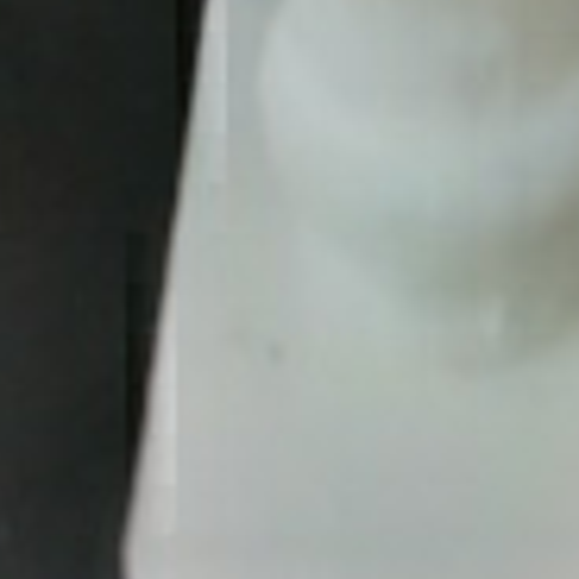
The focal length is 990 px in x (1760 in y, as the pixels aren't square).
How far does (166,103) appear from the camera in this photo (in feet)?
0.374

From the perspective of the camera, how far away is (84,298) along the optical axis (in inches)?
4.72

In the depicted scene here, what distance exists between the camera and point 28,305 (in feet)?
0.396

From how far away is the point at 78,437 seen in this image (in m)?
0.124
